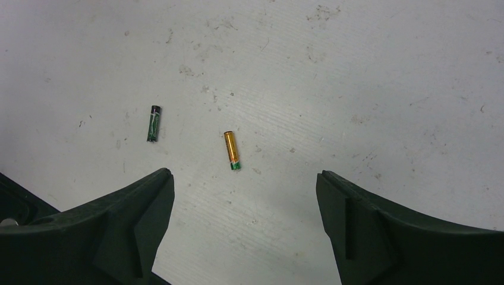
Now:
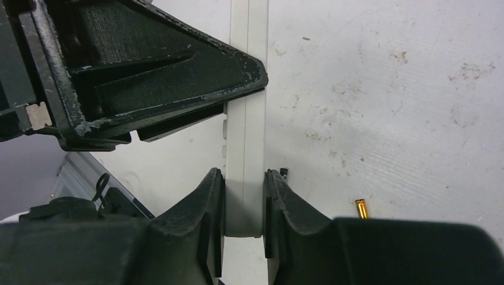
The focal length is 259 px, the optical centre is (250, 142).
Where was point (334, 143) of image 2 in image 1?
[207, 79]
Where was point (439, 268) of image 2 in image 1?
on the gripper
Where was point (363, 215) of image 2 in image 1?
[231, 146]
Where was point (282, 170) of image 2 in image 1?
[153, 107]
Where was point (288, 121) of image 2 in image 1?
[161, 57]
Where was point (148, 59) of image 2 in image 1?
moved
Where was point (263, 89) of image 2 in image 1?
moved
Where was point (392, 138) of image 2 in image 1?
[259, 72]
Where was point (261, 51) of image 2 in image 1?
out of view
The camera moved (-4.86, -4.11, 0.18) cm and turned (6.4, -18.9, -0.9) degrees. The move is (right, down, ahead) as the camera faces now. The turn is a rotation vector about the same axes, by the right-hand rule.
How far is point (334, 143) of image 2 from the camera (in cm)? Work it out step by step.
In image 1: (207, 79)
Lens distortion: small
With the camera's turn undone = (207, 79) rotated by (-6.4, 18.9, 0.9) degrees = (294, 109)
Parallax in x = 294 - 334 = -40 px
Pixels from centre = 294 - 250 = 44 px
Depth = (focal length * move right - pixels from centre * move ahead) / parallax = (259 * (-4.86) - 44 * 0.18) / (-40) = (-1258.74 - 7.92) / (-40) = -1266.66 / (-40) = 31.7 cm
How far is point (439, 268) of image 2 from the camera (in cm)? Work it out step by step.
In image 1: it moves with the camera, so can't triangulate
Estimated depth: about 3.0 cm
